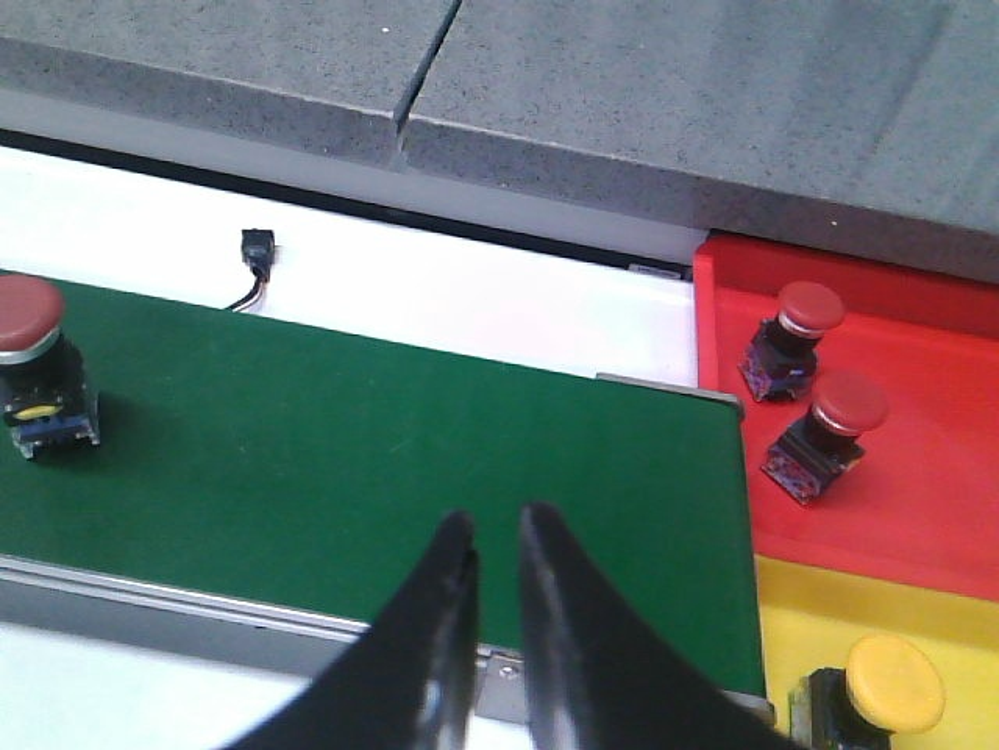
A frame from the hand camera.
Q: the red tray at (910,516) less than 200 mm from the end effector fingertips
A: No
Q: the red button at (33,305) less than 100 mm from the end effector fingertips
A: No
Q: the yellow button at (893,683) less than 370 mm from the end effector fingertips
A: Yes
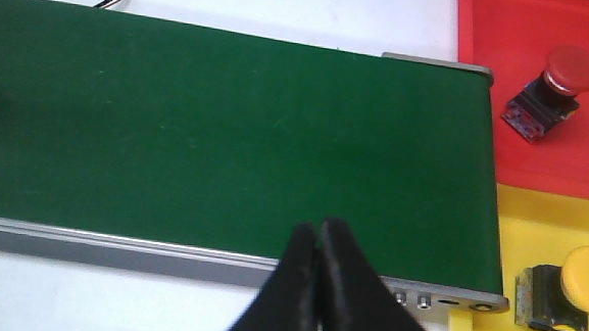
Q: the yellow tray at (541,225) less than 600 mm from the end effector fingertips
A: Yes
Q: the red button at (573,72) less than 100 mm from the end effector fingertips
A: No
